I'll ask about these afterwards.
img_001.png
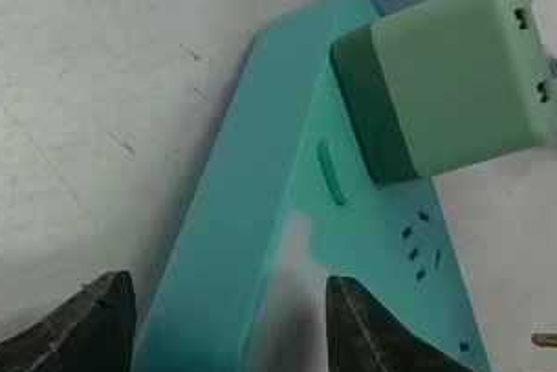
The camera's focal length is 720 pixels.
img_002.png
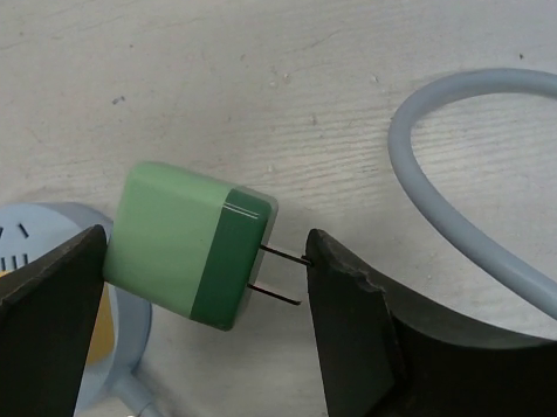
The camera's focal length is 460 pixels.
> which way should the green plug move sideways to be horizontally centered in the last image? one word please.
right
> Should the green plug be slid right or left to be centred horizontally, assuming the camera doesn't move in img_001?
left
